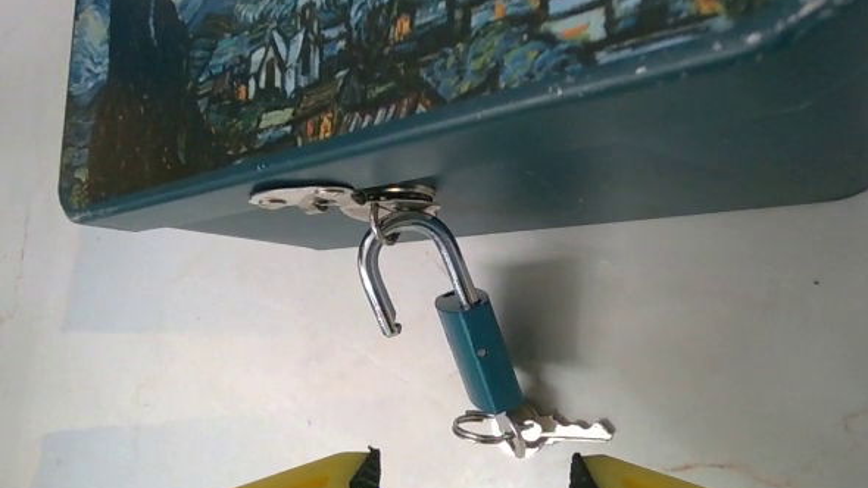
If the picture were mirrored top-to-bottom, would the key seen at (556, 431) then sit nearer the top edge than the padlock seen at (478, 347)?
yes
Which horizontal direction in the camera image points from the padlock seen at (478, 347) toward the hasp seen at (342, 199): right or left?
left
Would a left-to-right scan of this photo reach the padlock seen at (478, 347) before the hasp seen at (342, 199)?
no
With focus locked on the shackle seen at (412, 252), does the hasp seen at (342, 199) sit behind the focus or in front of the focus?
in front of the focus
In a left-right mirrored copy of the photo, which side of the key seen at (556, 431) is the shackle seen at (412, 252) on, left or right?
right
